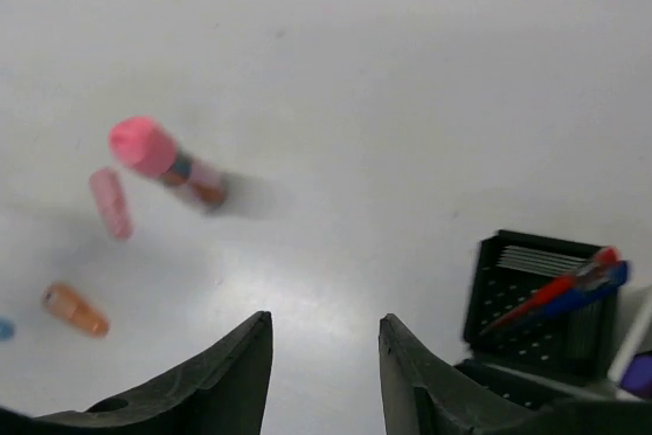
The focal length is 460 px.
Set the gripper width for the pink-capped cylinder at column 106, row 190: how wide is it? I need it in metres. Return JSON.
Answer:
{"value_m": 0.030}
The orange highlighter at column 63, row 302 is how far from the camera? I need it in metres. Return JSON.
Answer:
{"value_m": 0.476}
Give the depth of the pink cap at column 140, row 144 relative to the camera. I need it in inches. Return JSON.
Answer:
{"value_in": 13.8}
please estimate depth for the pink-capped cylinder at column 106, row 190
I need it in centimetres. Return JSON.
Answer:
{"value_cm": 49.4}
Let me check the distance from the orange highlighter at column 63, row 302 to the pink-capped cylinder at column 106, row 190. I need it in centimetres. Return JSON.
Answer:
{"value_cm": 12.7}
